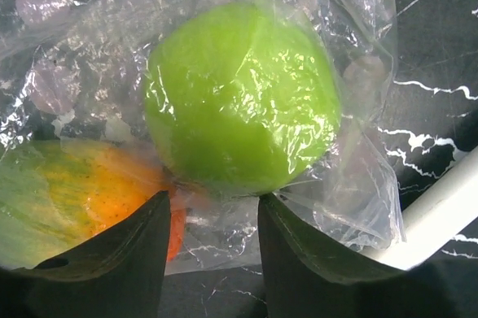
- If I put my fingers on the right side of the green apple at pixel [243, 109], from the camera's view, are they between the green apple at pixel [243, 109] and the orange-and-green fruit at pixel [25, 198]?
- no
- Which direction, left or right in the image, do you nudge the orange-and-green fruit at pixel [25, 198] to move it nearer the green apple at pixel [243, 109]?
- right
